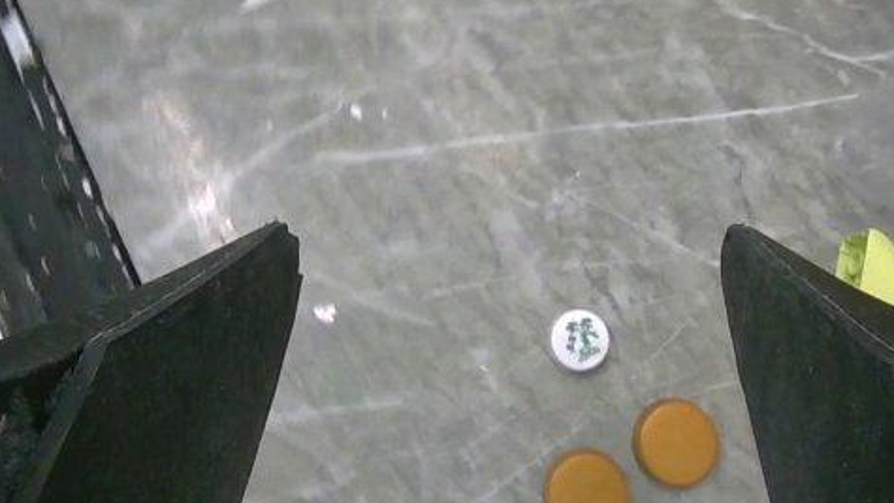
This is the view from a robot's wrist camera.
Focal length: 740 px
In a y-up frame laid over the photo, is the y component of the offset vector from the brown disc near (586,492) toward the white cap near (578,332) positive or negative?
Answer: Positive.
Reading the image line by line, starting at the top like a page of text, which of the white cap near (578,332) or the brown disc comes later?
Answer: The brown disc.
